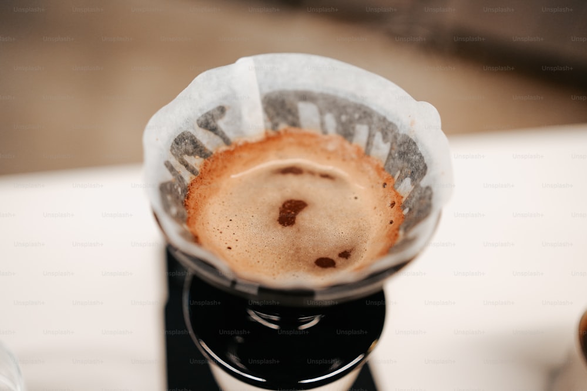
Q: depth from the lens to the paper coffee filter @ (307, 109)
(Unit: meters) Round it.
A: 0.32
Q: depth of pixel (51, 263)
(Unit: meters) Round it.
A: 0.35
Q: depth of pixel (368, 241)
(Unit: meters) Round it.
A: 0.29
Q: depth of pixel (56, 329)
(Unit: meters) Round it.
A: 0.33
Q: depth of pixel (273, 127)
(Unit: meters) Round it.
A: 0.32
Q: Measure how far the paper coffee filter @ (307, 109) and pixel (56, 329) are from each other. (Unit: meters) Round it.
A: 0.15
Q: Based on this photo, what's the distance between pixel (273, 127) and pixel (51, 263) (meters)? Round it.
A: 0.13
